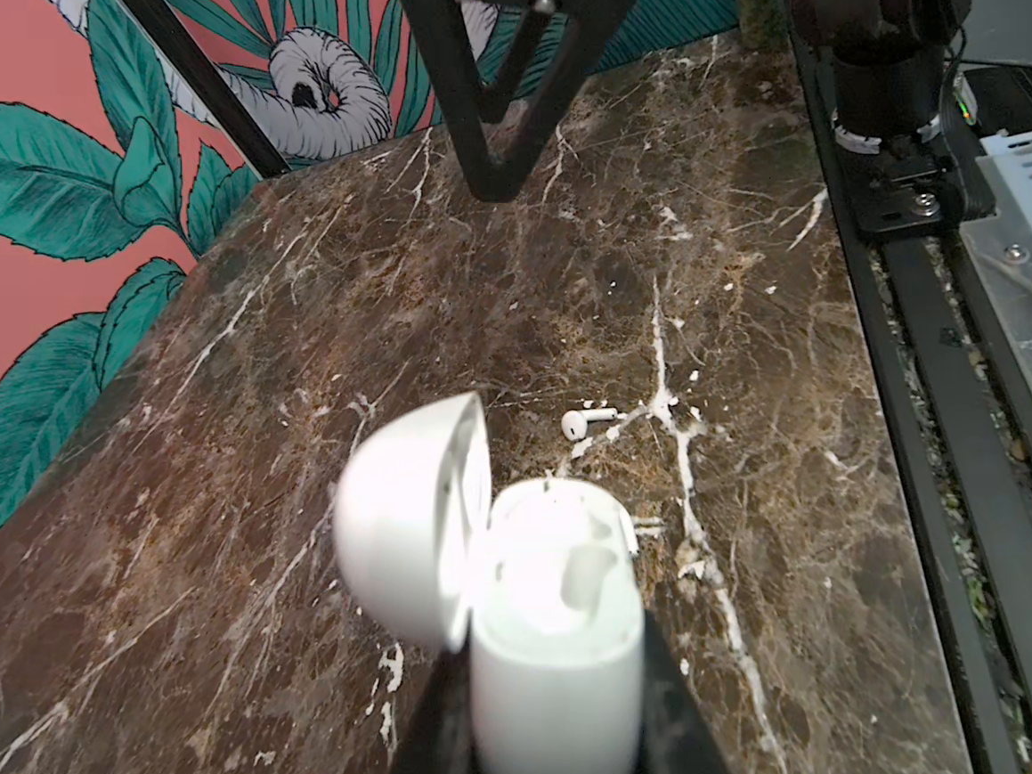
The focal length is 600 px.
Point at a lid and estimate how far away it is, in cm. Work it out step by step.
Position in the image: (412, 501)
Edges: (334, 498), (485, 527)
Apparent span = √((485 - 334)² + (527 - 498)²) = 154 px
Physical span ≈ 1.9 cm
Depth = focal length · physical span / apparent span = 600 · 1.9 / 154 = 7.4 cm
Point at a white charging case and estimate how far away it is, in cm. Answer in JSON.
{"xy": [548, 615], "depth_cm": 6.8}
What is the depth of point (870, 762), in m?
0.216
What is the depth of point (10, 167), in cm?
63.1
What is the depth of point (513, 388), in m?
0.403
